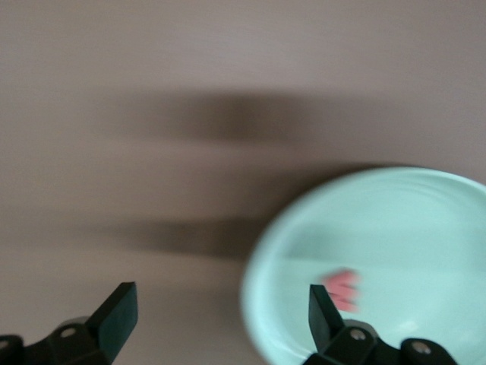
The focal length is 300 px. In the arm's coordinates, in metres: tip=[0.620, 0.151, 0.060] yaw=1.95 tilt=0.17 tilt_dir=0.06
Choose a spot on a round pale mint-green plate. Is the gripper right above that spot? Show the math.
Round pale mint-green plate: at (405, 227)
Going straight down, the gripper lands at: (234, 238)
Gap right in the picture ≈ 0.126 m
Gap up in the picture ≈ 0.011 m
Picture right, in the arm's axes = (cos(yaw), sin(yaw)) = (cos(1.95), sin(1.95)) = (-0.370, 0.929)
Picture up, in the arm's axes = (-sin(yaw), cos(yaw)) = (-0.929, -0.370)
Move = gap right × picture right + gap up × picture up = 0.126 × (-0.370, 0.929) + 0.011 × (-0.929, -0.370) = (-0.057, 0.113) m
Goal = tip + move = (0.620, 0.151) + (-0.057, 0.113) = (0.563, 0.264) m
Length of the move = √((-0.057)² + 0.113²) = 0.127 m
Lined up (within 0.02 m)? 0.127 ≥ 0.02, so no
